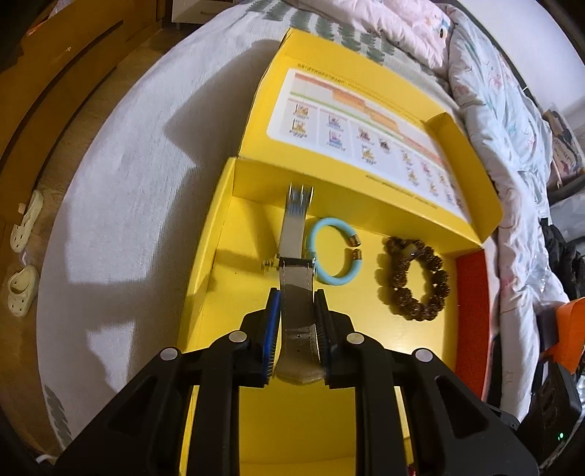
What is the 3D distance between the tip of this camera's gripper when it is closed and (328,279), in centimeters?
7.0

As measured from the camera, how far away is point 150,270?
0.492 feet

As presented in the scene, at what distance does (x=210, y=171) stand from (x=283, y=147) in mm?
68

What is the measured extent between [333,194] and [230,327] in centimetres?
13.7

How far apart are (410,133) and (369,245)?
0.639 feet

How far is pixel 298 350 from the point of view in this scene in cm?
9.3

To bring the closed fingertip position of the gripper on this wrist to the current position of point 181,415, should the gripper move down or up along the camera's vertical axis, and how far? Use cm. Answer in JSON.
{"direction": "down", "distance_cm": 2.1}

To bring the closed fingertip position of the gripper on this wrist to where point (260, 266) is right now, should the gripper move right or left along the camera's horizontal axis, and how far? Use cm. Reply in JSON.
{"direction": "left", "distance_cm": 2.8}

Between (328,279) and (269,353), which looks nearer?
(269,353)

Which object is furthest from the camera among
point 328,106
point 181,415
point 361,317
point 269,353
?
point 328,106

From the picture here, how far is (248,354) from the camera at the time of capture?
0.07 m

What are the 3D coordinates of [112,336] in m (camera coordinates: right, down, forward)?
(-0.146, 0.079, 0.126)

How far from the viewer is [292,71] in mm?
243

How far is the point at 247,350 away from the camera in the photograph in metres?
0.07

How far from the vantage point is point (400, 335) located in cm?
20.3

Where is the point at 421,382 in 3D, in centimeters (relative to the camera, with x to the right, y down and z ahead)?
(3.9, 4.5, 5.1)

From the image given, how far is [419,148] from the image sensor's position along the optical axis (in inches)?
10.44

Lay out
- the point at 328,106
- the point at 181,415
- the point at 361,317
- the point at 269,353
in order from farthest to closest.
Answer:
the point at 328,106 → the point at 361,317 → the point at 269,353 → the point at 181,415

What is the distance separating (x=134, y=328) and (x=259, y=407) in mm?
119

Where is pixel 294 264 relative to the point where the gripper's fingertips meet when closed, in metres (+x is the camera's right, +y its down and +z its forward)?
(0.000, -0.019, 0.005)

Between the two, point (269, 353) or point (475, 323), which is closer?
point (269, 353)

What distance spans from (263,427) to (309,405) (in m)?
0.04

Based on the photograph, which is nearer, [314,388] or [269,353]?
[269,353]

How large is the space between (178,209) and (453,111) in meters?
0.71

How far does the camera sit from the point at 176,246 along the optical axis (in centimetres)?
16.1

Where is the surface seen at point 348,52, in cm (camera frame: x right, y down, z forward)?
(8.5, -28.9, 25.7)

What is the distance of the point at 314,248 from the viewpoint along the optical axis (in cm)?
19.5
